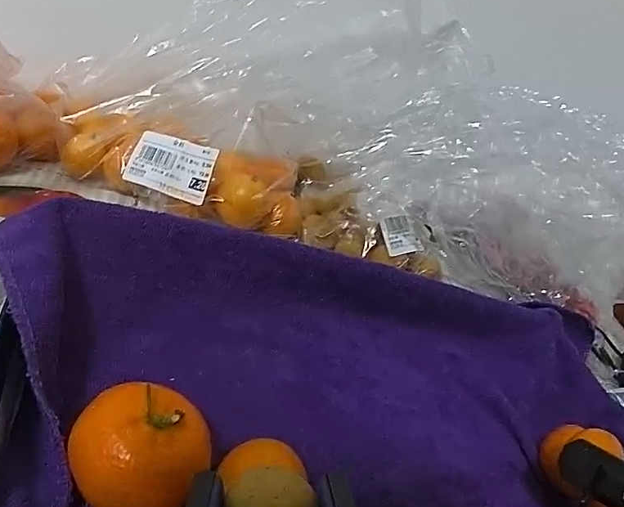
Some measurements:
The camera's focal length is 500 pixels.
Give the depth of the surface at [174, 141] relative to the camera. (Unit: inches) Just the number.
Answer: 12.2
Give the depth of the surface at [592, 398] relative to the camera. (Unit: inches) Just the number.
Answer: 11.0
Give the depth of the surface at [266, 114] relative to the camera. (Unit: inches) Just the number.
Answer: 12.7
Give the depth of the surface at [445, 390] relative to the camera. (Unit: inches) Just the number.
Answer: 10.2
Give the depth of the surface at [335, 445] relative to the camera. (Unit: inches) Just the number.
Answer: 7.6
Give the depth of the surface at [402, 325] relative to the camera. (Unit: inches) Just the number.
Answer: 11.2
